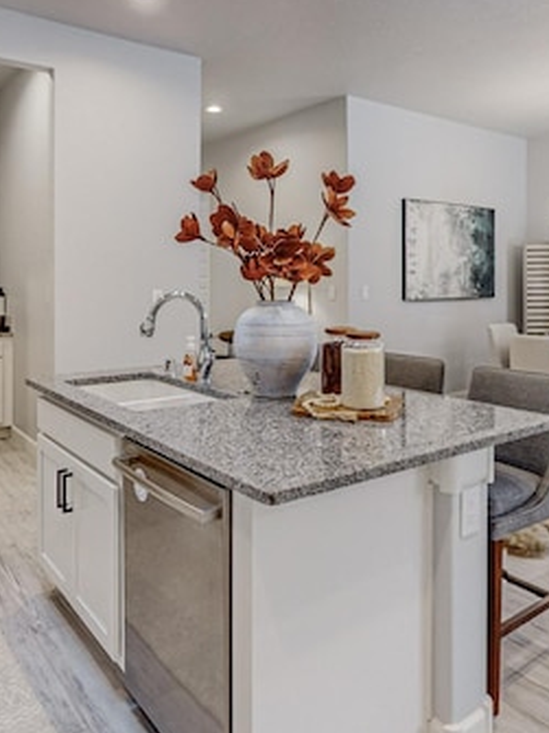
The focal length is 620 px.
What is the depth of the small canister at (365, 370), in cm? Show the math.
Opposite edges: (363, 330), (363, 410)
Physical span ≈ 22.6 cm
Span in pixels = 410 - 330 = 80 px
Distance from the camera = focal length · physical span / span in pixels = 620 · 22.6 / 80 = 175.2 cm
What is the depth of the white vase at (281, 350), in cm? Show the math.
Opposite edges: (275, 301), (275, 399)
Physical span ≈ 31.7 cm
Span in pixels = 399 - 301 = 98 px
Distance from the camera = focal length · physical span / span in pixels = 620 · 31.7 / 98 = 200.6 cm
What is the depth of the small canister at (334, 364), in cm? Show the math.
Opposite edges: (338, 326), (326, 394)
Physical span ≈ 22.0 cm
Span in pixels = √((338 - 326)² + (394 - 326)²) = 69 px
Distance from the camera = focal length · physical span / span in pixels = 620 · 22.0 / 69 = 197.7 cm
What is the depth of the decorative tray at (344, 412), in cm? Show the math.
Opposite edges: (292, 406), (403, 408)
Physical span ≈ 31.4 cm
Span in pixels = √((403 - 292)² + (408 - 406)²) = 111 px
Distance from the camera = focal length · physical span / span in pixels = 620 · 31.4 / 111 = 175.4 cm
